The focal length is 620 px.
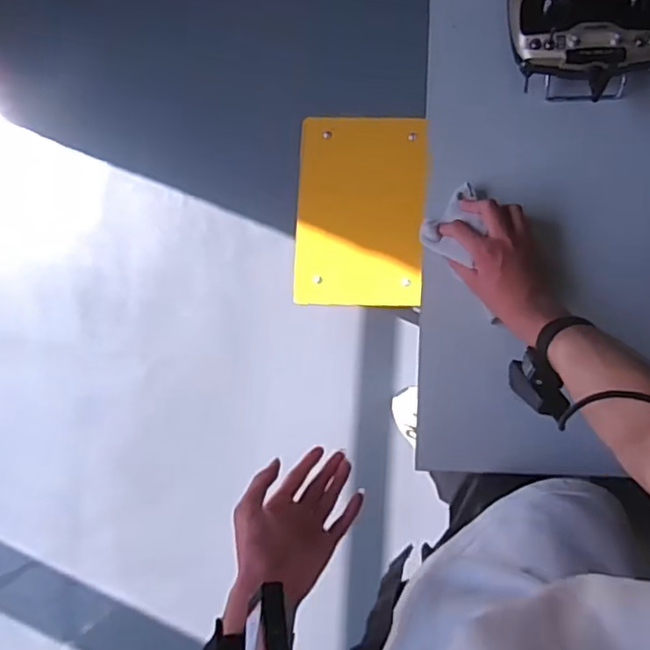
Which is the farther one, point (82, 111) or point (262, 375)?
point (82, 111)

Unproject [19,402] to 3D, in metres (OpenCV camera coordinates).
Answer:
(-0.697, 0.161, 1.664)

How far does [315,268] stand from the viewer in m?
1.082

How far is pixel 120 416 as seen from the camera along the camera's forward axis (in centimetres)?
167.2

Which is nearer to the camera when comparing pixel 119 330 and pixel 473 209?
pixel 473 209

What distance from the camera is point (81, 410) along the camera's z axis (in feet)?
5.487

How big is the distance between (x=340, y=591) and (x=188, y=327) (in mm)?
697

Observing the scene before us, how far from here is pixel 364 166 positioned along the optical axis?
1111mm

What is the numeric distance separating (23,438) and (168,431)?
33.5cm

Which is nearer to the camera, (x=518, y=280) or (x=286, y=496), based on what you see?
(x=518, y=280)

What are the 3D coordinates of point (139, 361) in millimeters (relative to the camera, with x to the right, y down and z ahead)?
(-433, 74, 1651)

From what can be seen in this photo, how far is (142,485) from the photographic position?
1679 mm

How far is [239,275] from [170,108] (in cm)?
49.5

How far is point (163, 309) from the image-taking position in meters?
1.622

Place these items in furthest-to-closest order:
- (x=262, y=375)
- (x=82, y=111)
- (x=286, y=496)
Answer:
1. (x=82, y=111)
2. (x=262, y=375)
3. (x=286, y=496)

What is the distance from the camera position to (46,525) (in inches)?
67.69

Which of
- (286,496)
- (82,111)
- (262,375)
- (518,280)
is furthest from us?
(82,111)

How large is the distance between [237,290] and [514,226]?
1.008 metres

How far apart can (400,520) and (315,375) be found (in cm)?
37.6

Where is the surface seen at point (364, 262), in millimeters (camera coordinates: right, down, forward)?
(72, -112, 1073)

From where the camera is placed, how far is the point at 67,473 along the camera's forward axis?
170.4 centimetres

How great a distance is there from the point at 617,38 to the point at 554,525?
502 millimetres

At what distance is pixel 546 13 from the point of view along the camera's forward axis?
24.28 inches
